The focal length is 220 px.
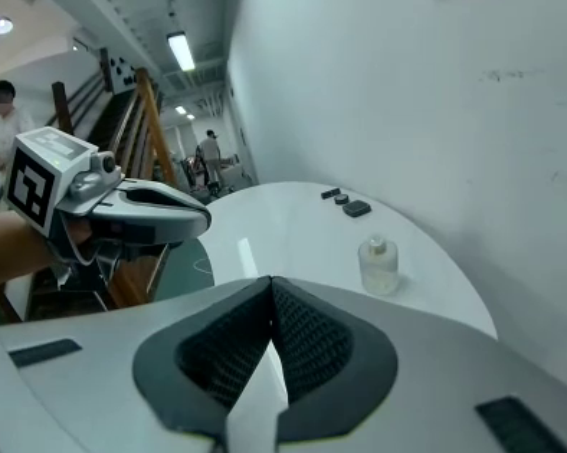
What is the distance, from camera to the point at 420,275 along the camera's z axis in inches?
14.99

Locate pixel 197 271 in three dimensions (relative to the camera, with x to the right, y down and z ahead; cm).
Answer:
(-81.1, 44.8, 203.9)

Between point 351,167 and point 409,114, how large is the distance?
0.341 m

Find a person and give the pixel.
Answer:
[0, 120]

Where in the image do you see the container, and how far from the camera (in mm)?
[377,265], 352 mm

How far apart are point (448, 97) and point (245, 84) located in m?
2.193

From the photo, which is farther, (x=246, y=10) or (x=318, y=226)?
(x=246, y=10)

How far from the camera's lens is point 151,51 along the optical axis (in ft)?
6.836

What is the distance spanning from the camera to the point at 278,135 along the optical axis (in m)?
1.499

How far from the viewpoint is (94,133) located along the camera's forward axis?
2804 millimetres

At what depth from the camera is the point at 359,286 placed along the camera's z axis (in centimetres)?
40.7

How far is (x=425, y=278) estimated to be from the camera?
0.370 m

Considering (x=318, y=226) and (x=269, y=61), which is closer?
(x=318, y=226)

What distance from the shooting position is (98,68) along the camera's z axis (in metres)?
2.977

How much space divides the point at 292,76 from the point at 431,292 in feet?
3.395

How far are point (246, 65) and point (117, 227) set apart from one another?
210.1 centimetres

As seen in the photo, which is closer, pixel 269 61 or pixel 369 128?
pixel 369 128

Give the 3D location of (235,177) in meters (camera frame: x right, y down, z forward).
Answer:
(-0.911, -0.903, 3.948)

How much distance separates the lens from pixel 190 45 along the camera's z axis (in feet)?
7.465
